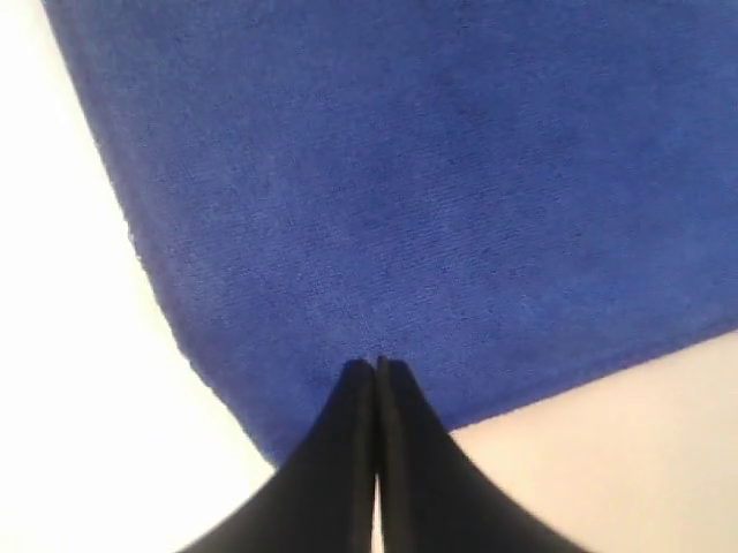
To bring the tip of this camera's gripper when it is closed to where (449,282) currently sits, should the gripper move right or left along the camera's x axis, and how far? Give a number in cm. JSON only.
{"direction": "right", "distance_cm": 2.3}

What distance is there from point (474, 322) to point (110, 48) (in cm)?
12.4

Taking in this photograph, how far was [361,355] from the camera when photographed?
16.7 cm

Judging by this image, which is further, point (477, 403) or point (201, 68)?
point (477, 403)

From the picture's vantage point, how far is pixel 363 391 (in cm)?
10.0

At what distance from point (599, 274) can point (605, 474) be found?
0.067 m

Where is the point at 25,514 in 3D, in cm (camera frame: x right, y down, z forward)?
(-9.6, 7.4, 16.1)

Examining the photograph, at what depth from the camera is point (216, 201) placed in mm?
155

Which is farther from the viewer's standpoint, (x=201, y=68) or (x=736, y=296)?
(x=736, y=296)

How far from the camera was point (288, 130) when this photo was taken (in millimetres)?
155

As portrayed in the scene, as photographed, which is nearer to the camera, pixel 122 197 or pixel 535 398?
pixel 122 197

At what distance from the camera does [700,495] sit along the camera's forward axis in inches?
7.57

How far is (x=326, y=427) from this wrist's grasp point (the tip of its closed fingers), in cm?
3.3

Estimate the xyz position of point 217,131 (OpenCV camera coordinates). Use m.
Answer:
(-0.040, -0.032, 0.152)

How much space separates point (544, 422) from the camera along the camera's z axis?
0.594ft

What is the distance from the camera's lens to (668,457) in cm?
18.9

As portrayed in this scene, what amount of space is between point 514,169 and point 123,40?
4.37 inches

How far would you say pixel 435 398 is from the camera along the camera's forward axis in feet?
0.564

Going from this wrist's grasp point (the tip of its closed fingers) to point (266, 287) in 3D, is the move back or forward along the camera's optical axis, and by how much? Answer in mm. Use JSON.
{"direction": "forward", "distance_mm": 40}

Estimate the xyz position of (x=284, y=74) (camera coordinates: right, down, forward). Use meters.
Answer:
(-0.022, -0.047, 0.152)

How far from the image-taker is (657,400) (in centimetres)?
18.5

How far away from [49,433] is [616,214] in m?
0.175

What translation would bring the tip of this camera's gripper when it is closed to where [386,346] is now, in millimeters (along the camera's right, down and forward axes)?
(4, -4, 48)

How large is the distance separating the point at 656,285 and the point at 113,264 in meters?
0.160

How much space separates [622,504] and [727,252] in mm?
88
